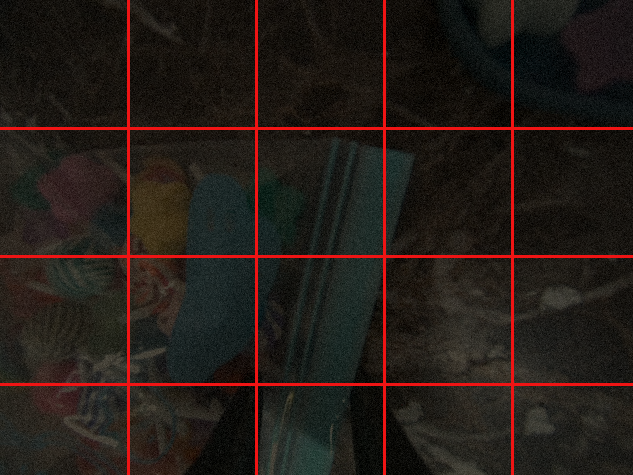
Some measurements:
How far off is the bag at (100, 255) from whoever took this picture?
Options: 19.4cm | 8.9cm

8.9cm

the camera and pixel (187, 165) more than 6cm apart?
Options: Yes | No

Yes

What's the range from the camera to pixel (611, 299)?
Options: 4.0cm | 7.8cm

7.8cm

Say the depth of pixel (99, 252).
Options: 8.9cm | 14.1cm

8.9cm

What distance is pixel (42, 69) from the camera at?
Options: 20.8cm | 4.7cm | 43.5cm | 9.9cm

9.9cm

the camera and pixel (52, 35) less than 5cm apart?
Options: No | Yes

No

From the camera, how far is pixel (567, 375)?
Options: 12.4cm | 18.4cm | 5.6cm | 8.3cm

8.3cm

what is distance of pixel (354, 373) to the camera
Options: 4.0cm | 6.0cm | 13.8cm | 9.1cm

9.1cm

